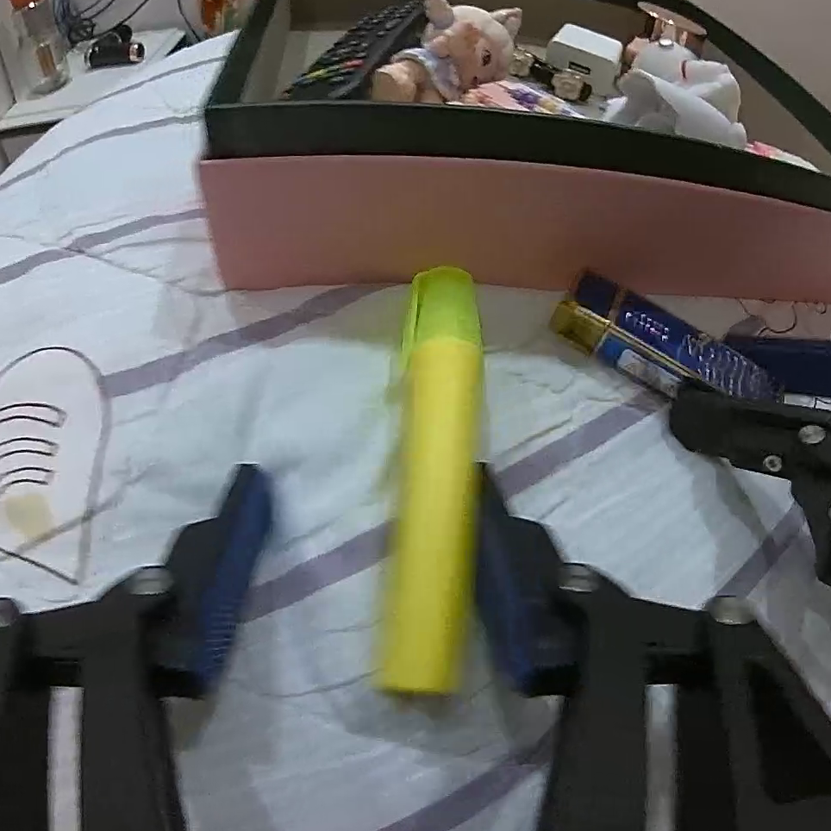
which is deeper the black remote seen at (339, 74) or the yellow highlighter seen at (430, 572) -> black remote
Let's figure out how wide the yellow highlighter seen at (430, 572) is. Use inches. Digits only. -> 0.6
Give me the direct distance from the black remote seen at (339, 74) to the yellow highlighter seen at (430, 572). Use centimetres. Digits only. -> 18.3
